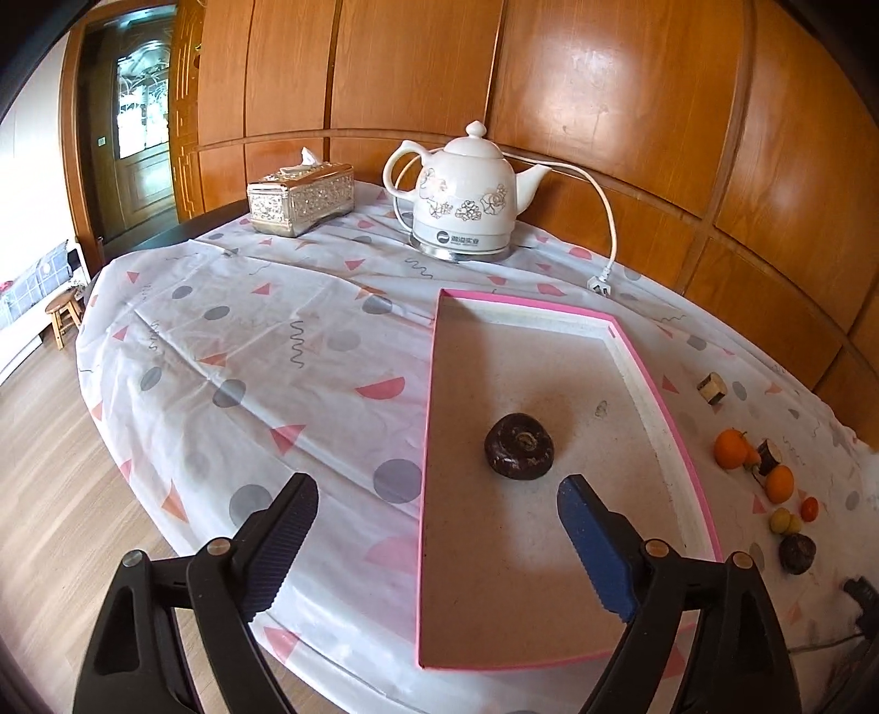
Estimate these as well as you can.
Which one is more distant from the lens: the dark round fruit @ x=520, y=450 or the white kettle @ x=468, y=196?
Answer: The white kettle.
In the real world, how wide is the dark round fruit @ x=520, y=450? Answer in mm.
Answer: 44 mm.
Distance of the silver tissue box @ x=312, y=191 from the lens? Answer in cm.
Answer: 46.0 cm.
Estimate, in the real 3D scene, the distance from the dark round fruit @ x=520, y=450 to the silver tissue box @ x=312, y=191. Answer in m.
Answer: 0.506 m.
